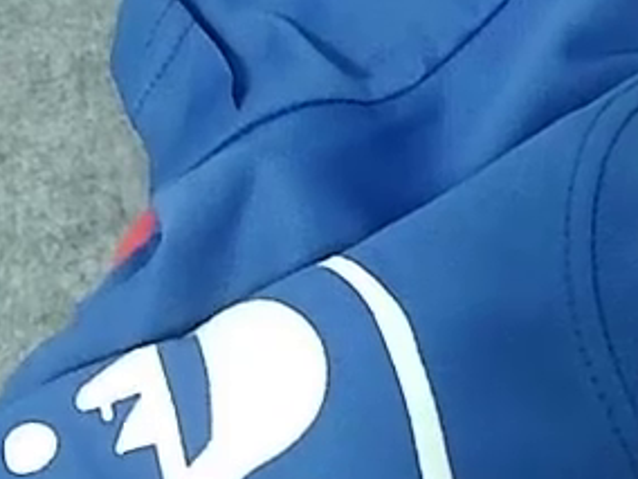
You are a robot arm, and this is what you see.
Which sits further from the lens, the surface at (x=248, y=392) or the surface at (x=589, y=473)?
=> surface at (x=248, y=392)
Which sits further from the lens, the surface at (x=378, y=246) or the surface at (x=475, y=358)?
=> surface at (x=378, y=246)
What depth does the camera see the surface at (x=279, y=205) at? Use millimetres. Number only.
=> 210
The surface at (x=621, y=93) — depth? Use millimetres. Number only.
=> 194
